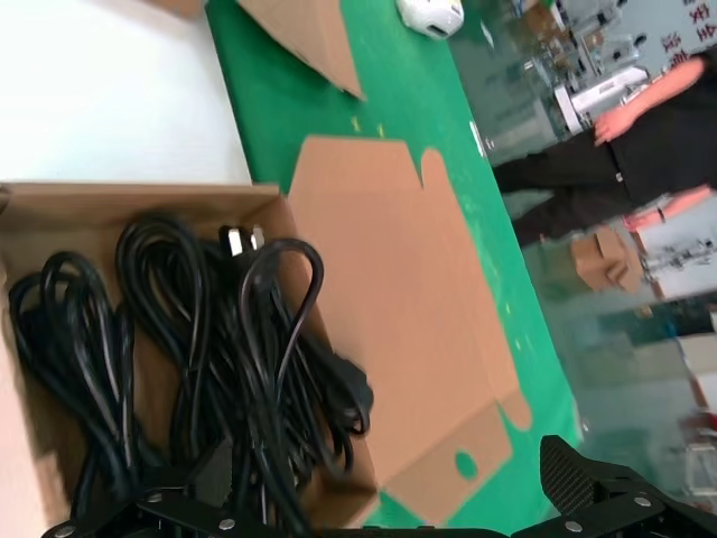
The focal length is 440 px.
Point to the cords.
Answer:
(192,337)

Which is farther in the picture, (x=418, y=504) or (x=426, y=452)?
(x=426, y=452)

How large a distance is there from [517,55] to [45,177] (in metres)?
5.322

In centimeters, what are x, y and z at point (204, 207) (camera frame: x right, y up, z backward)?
(-11.0, 4.5, -30.9)

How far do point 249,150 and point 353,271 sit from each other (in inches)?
5.79

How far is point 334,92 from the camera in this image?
1.672 ft

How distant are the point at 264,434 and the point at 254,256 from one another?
98 millimetres

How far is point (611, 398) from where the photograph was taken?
3.417 metres

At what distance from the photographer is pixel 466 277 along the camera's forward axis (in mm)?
459

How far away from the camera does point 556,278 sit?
3.356 m

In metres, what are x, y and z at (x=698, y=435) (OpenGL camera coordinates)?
(4.041, -1.964, -5.187)

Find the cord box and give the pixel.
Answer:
(136, 196)

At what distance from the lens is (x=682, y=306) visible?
5061mm

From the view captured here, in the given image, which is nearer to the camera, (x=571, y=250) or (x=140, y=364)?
(x=140, y=364)

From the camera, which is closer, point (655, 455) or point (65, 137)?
point (65, 137)

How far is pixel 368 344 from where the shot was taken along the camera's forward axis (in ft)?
1.155

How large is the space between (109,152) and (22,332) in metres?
0.136

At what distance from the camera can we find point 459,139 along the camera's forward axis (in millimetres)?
764

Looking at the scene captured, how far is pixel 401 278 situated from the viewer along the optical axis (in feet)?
1.306
